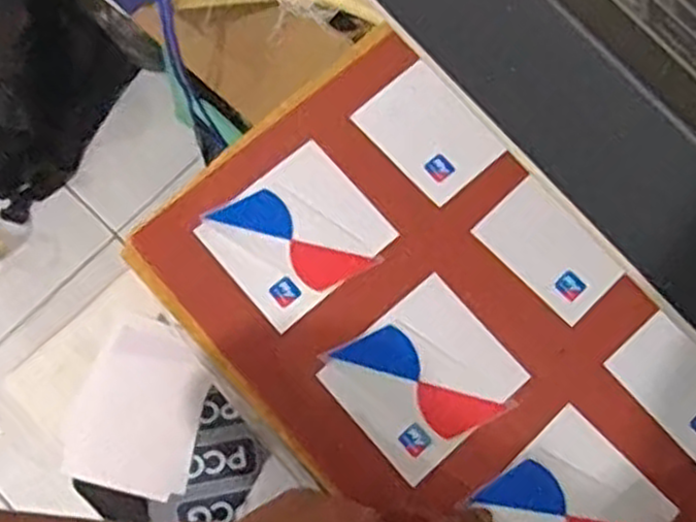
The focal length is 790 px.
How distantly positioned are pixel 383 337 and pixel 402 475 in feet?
0.277

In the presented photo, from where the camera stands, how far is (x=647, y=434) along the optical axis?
482 mm

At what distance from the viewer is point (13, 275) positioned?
1342mm

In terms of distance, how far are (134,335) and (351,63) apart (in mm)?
277

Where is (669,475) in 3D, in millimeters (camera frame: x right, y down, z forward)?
(195, 130, 473)

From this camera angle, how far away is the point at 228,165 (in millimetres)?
525

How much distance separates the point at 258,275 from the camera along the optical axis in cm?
50.5

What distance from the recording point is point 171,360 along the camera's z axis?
0.636 m

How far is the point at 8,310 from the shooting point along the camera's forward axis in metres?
1.368

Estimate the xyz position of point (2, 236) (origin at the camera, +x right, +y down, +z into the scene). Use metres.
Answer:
(-0.568, -0.040, 1.315)

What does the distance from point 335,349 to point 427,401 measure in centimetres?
6.6

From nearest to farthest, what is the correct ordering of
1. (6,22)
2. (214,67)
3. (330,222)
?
(330,222), (214,67), (6,22)

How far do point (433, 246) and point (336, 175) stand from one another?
8.0 centimetres

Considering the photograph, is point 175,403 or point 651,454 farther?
point 175,403

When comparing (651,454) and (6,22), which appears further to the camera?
(6,22)

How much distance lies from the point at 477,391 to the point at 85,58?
1089mm

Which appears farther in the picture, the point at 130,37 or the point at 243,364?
the point at 130,37

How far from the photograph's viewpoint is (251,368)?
1.619 ft

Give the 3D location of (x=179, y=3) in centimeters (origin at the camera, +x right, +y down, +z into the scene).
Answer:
(-15.1, -23.1, 71.3)

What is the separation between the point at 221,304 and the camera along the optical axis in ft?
1.648

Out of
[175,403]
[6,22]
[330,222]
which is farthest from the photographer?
[6,22]

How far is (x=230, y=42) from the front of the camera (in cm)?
76.9

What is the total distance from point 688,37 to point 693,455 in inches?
12.91
